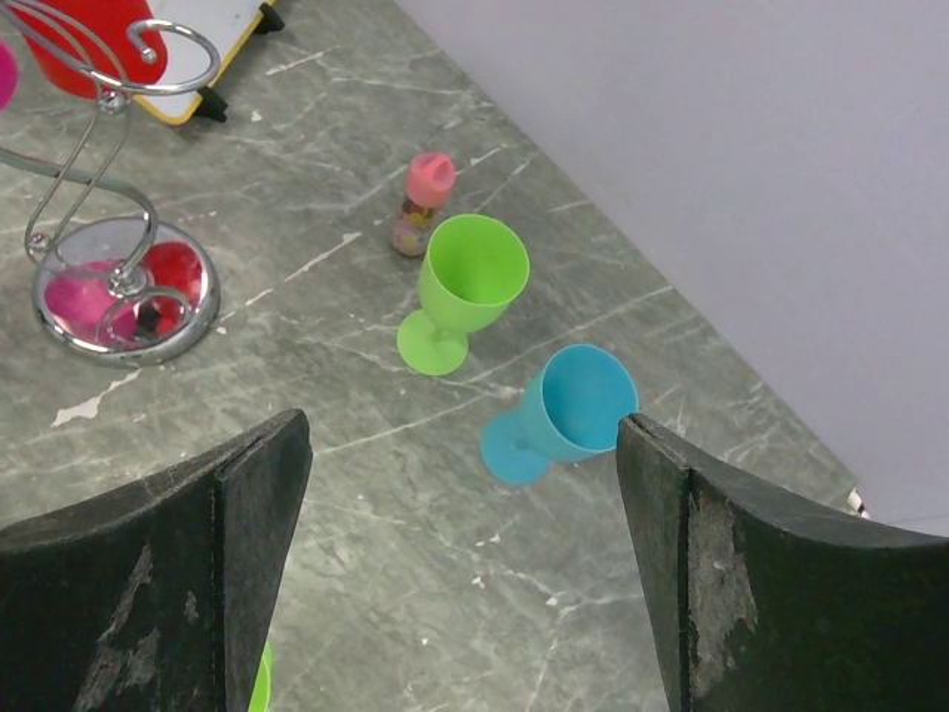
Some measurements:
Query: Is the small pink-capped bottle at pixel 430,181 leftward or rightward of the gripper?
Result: left
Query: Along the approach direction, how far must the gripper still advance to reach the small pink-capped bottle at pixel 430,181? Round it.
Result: roughly 37 centimeters
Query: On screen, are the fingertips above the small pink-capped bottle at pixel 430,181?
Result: no
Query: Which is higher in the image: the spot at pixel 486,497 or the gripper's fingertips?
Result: the gripper's fingertips
